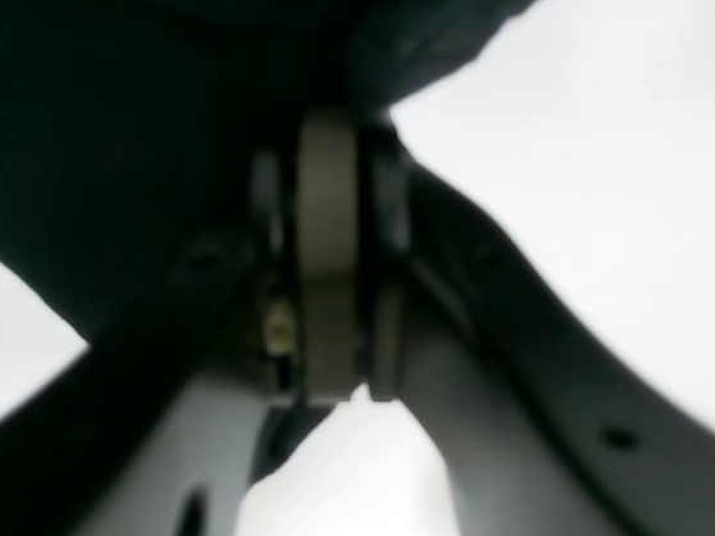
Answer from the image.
Relative to the spot at pixel [192, 327], how far back does the spot at pixel [598, 149] sit? (Unit: cm) Tell me briefly.

3.4 cm behind.

Out of the spot at pixel [550, 338] and the spot at pixel [700, 343], which one is the farther away? Tell me briefly.

The spot at pixel [700, 343].

How far does the camera sit from the spot at pixel [591, 375]? (Unit: cm) Tell me briefly.

Close to 6.7 cm.

The spot at pixel [384, 530]: more than 10 cm from the lens or not? True or false?

true

Estimate how far from the lens the spot at pixel [626, 1] is. (Unit: cm) Answer in a sentence.

The spot at pixel [626, 1] sits about 10.1 cm away.

